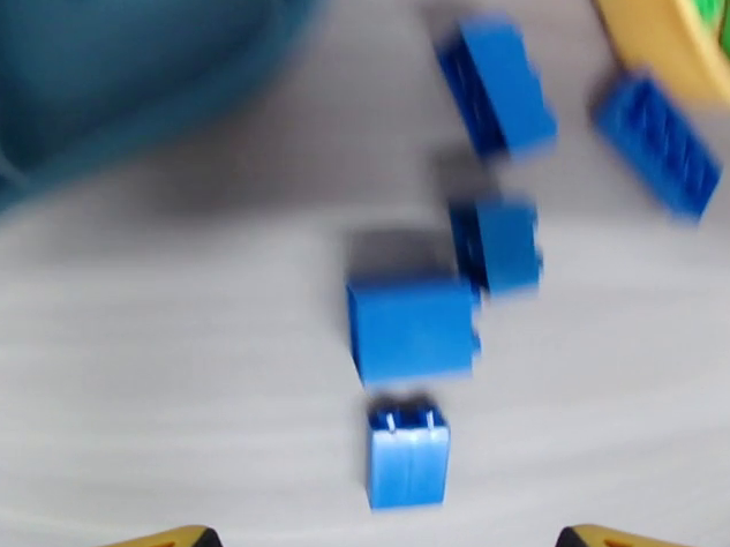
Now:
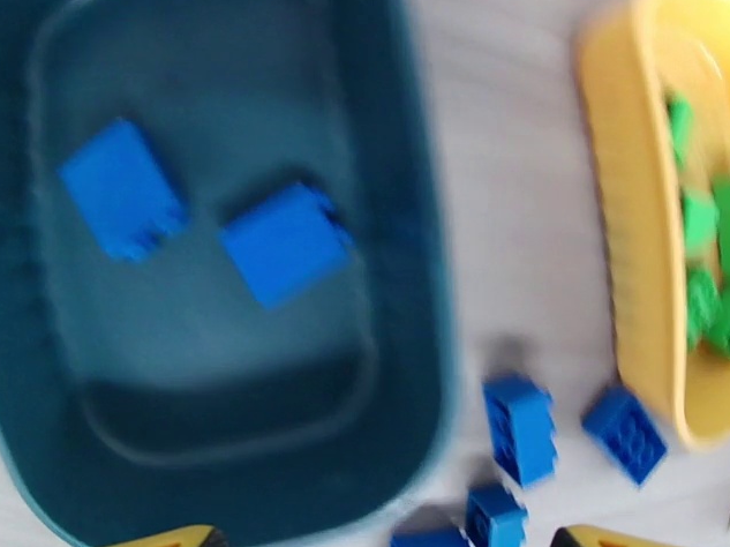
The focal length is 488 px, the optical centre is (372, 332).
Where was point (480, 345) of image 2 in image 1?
[416, 6]
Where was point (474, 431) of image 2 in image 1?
[435, 111]
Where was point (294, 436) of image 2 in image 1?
[184, 117]
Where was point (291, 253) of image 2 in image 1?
out of view
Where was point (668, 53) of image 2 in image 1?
out of view
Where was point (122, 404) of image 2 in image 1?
[11, 132]
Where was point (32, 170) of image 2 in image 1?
out of view
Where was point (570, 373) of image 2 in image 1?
[554, 52]
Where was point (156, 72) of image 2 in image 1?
out of view
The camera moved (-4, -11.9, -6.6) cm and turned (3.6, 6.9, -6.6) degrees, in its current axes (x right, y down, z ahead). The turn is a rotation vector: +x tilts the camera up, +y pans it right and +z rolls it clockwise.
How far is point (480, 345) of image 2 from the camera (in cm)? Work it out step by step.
In image 1: (416, 6)
Lens distortion: too large to triangulate
Depth by eye ≈ 22.7 cm
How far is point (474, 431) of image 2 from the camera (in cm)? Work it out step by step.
In image 1: (435, 111)
Lens distortion: too large to triangulate
Depth by eye ≈ 23.8 cm
